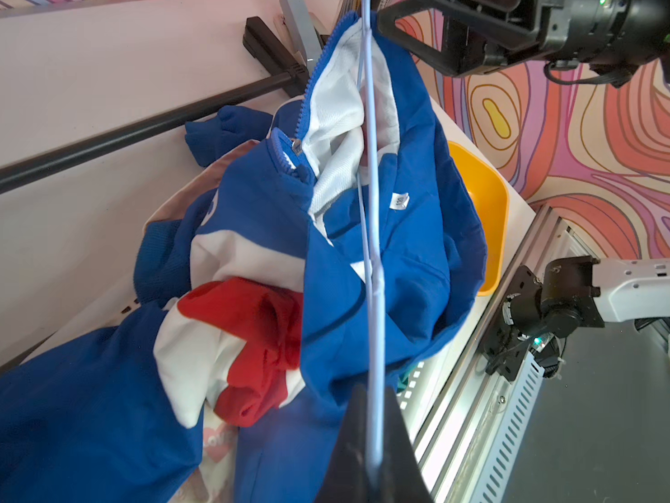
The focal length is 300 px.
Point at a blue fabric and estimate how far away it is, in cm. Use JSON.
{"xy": [237, 125], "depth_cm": 39.4}
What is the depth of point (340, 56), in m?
0.231
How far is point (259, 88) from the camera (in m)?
0.457
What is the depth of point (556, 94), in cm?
57.8
